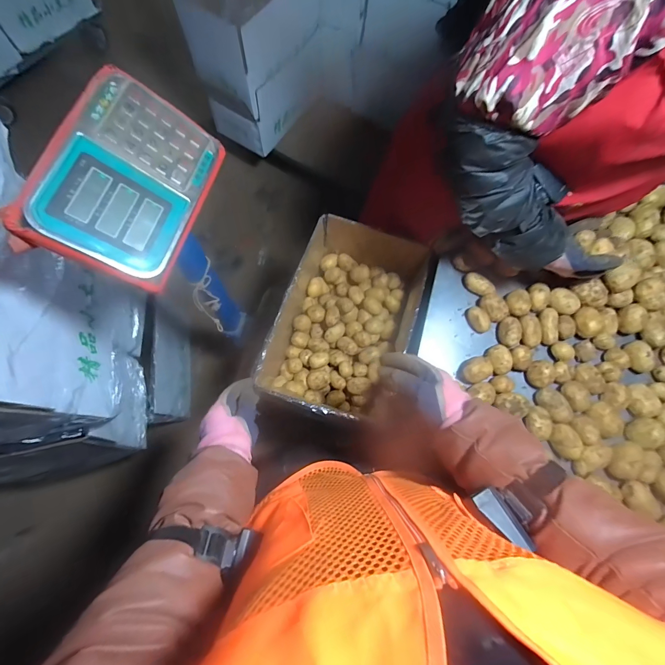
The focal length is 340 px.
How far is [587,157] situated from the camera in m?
0.44

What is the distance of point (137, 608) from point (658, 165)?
727mm

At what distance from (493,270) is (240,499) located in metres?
0.61

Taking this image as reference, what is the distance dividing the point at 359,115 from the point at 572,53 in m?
1.25

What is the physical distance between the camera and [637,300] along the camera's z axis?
0.61 meters

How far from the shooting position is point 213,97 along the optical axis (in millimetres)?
1232

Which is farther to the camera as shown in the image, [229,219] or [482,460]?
[229,219]

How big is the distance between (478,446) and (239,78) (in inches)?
49.14

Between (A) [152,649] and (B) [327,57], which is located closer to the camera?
(A) [152,649]

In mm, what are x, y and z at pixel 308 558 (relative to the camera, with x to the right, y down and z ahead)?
(-18, 175, 265)

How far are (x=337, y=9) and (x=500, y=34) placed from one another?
43.52 inches

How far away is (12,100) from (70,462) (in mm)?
1697

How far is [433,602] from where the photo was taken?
0.19 metres

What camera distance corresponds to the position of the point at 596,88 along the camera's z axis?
13.89 inches

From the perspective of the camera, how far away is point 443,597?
0.20 metres

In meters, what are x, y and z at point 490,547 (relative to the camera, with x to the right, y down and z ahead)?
(0.119, 0.162, 0.257)

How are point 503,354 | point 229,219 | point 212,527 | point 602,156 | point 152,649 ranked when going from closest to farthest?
point 152,649 < point 212,527 < point 602,156 < point 503,354 < point 229,219

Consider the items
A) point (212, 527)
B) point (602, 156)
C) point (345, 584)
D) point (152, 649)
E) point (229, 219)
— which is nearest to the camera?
point (345, 584)

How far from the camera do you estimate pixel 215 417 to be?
475 mm

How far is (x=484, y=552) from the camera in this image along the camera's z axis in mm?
247

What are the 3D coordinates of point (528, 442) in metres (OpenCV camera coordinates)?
(0.210, 0.118, 0.367)

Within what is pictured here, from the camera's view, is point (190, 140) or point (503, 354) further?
point (503, 354)

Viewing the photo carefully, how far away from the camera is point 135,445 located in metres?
0.86
